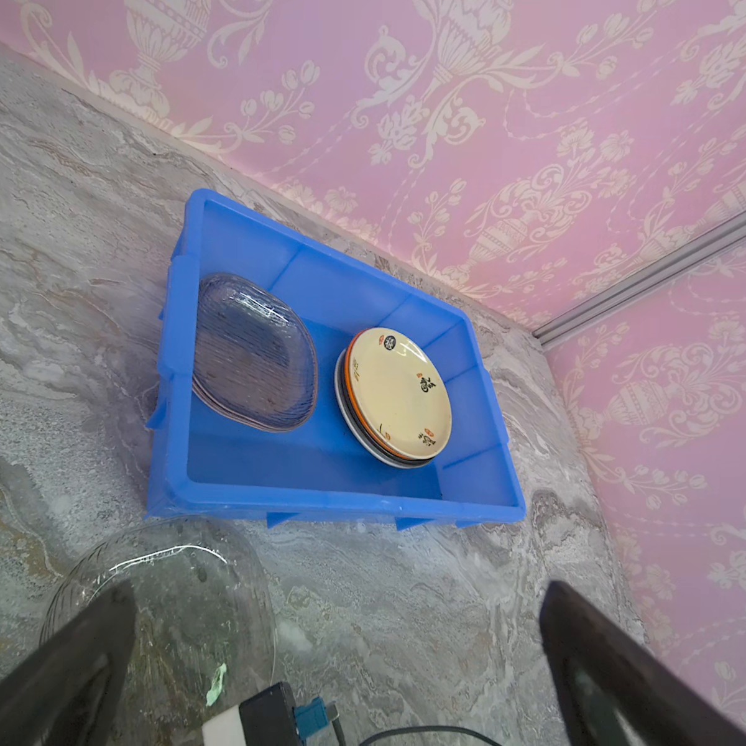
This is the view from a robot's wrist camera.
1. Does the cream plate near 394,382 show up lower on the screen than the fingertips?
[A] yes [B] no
[B] no
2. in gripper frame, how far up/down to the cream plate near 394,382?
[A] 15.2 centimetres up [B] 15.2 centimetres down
[B] 15.2 centimetres down
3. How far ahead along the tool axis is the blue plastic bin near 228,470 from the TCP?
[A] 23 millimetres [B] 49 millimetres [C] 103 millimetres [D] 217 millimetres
[D] 217 millimetres
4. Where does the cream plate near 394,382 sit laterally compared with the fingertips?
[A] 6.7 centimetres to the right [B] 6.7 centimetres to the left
[A] 6.7 centimetres to the right
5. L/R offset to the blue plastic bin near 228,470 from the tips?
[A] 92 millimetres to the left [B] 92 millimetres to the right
[A] 92 millimetres to the left
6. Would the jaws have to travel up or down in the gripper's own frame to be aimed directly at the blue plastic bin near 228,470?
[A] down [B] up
[A] down
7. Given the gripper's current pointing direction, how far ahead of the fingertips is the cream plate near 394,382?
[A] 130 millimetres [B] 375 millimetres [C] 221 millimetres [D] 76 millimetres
[B] 375 millimetres
